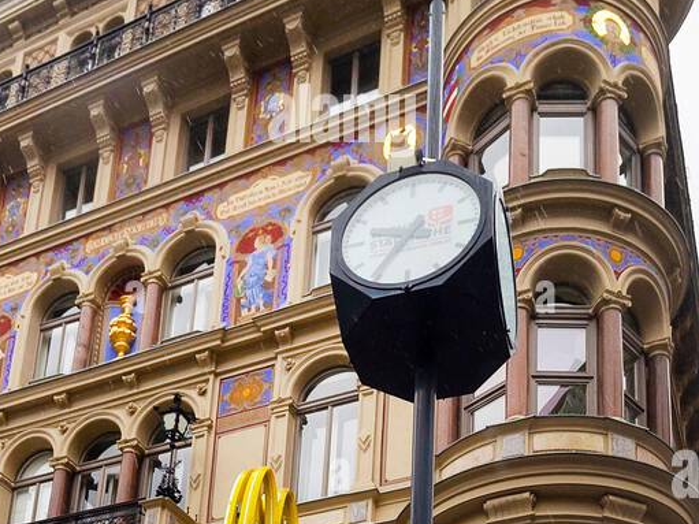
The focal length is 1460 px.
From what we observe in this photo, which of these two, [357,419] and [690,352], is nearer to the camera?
[357,419]

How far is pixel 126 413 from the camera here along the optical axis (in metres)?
22.8

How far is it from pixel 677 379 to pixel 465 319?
66.4ft

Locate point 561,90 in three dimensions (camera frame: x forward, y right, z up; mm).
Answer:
(21194, 3098, 2499)

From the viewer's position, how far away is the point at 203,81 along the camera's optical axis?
26.7 m

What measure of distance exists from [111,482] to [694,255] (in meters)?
10.4

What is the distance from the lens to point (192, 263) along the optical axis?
80.8 feet

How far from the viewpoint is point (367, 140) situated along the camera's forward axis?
76.0 feet

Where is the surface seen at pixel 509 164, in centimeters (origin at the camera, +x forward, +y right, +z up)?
(2020, 222, 135)

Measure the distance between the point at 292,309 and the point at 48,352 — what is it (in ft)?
19.7

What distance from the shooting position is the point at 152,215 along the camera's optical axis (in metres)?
25.4

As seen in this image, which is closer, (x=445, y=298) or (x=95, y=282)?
(x=445, y=298)

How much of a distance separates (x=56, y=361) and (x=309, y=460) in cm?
652

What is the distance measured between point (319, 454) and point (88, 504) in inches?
172

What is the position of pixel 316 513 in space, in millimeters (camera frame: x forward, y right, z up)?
(19847, -442, -3384)

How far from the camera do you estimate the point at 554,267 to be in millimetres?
19217

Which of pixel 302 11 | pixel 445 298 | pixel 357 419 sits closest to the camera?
pixel 445 298

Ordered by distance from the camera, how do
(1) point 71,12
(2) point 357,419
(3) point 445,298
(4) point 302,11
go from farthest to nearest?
(1) point 71,12 → (4) point 302,11 → (2) point 357,419 → (3) point 445,298

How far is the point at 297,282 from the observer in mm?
22357

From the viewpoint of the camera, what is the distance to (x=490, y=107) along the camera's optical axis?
70.2 ft

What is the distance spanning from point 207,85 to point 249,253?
467 centimetres

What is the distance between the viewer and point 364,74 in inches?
975

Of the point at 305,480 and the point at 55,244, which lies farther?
the point at 55,244
